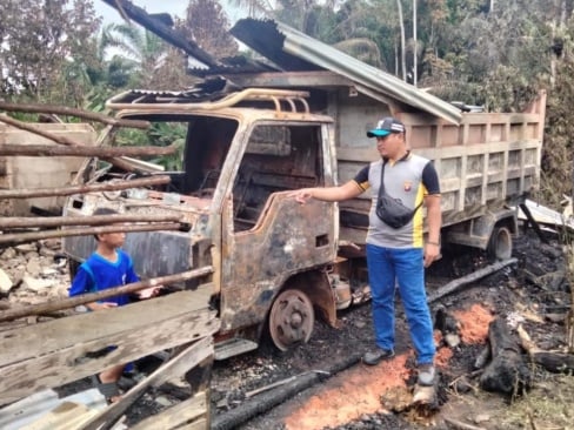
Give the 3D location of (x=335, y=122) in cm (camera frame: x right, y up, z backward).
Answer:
(43, 81, -524)

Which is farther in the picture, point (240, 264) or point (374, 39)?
point (374, 39)

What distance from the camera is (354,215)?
5215mm

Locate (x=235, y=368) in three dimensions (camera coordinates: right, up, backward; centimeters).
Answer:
(-37, -112, -437)

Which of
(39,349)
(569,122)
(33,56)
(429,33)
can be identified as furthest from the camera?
(429,33)

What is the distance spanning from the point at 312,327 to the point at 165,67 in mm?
14947

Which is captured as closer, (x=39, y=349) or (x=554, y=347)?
(x=39, y=349)

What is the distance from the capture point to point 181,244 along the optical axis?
373 cm

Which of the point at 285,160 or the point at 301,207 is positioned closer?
the point at 301,207

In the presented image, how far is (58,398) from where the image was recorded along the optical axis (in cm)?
272

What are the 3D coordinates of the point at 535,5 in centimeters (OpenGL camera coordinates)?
(848, 716, -2022)

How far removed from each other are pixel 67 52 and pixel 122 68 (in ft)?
13.9

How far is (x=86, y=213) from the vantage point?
432 cm

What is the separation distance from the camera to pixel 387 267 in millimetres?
4458

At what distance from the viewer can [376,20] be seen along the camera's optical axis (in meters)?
22.9

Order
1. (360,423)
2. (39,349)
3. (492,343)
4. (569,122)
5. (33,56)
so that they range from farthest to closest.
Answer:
1. (33,56)
2. (569,122)
3. (492,343)
4. (360,423)
5. (39,349)

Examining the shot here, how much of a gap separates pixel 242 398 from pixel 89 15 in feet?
48.7

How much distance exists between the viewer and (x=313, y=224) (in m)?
4.52

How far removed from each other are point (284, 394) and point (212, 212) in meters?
1.31

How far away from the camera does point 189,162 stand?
5.70 m

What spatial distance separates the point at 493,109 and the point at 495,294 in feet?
26.0

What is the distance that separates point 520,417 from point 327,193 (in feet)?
6.46

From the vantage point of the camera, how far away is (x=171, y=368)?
2.53m
